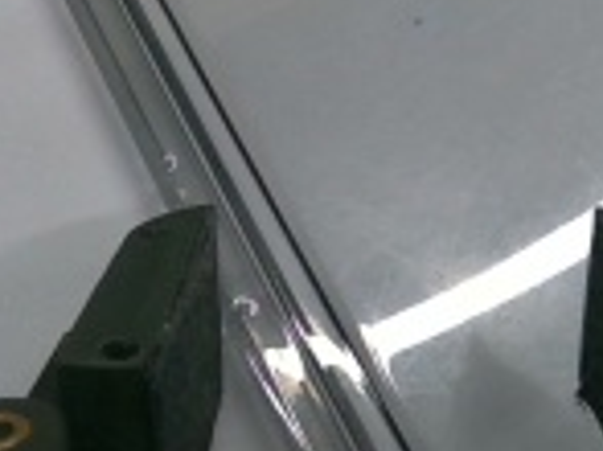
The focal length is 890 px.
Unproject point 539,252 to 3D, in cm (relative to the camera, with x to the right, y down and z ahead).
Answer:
(3.4, 0.4, 12.6)

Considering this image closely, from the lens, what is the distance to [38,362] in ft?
0.35

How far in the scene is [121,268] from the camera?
8.2 centimetres

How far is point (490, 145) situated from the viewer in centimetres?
13.2

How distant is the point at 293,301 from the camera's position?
11.6 cm

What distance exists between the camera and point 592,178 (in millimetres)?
133

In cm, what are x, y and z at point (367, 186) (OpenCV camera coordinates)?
(0.9, -0.5, 12.6)

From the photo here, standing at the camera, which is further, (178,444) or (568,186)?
(568,186)

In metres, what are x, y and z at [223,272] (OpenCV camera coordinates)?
(-0.010, 0.006, 0.116)

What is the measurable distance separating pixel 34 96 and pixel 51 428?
2.76 inches

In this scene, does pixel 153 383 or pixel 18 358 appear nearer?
pixel 153 383

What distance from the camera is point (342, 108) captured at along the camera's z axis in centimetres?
13.1

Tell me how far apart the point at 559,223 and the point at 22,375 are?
76 mm

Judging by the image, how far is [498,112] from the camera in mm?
135

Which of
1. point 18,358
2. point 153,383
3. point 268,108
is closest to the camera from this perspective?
point 153,383

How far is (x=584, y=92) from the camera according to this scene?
0.14 m

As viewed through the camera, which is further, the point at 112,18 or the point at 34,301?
the point at 112,18

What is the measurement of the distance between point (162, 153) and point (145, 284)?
46mm

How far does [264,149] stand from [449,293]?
0.03m

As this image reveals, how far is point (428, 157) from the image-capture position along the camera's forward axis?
0.425ft

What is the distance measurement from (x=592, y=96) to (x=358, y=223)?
0.153 ft

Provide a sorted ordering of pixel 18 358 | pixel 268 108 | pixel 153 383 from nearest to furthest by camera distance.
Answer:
pixel 153 383
pixel 18 358
pixel 268 108
